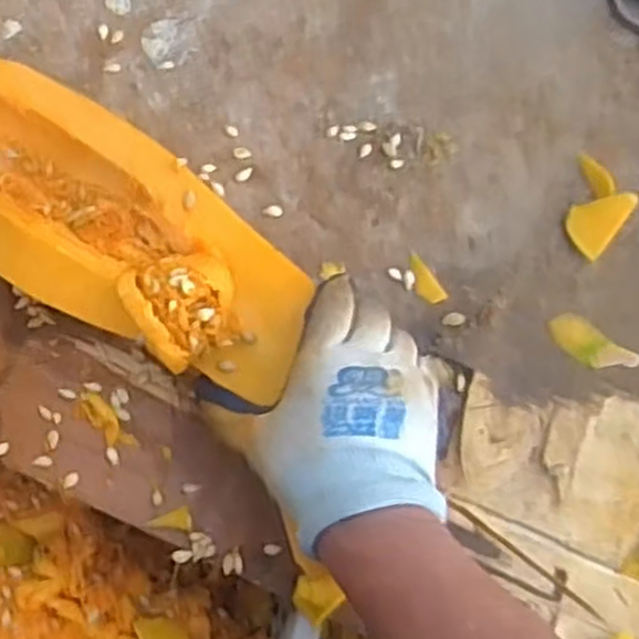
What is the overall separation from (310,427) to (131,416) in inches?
5.38

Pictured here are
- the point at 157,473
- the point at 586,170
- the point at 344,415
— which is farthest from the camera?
the point at 586,170

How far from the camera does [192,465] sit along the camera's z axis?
1.723 feet

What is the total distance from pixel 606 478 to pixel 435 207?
0.207m

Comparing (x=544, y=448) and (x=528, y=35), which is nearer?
(x=544, y=448)

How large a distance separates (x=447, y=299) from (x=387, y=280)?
0.134ft

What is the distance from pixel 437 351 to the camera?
22.28 inches

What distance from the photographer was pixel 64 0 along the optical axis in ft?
1.941

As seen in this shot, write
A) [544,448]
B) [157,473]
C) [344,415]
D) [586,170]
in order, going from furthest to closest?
[586,170], [544,448], [157,473], [344,415]

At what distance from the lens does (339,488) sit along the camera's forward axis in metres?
0.436

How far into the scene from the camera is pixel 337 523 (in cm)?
43.3

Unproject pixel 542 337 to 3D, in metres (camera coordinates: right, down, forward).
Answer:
(0.143, 0.012, 0.586)

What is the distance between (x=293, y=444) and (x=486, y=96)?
320mm

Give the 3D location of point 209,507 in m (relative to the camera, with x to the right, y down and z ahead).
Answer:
(-0.070, 0.118, 0.523)

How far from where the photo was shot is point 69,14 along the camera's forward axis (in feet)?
1.933

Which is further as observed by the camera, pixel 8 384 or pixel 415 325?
pixel 415 325

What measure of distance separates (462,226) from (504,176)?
51 mm

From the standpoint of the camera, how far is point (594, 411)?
0.579 meters

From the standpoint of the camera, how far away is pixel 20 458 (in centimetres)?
50.1

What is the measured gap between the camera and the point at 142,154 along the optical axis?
494 millimetres

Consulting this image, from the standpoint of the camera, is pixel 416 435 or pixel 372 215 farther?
pixel 372 215

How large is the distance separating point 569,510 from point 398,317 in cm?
15.8

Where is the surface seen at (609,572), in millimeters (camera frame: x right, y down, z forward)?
(173, 154, 550)
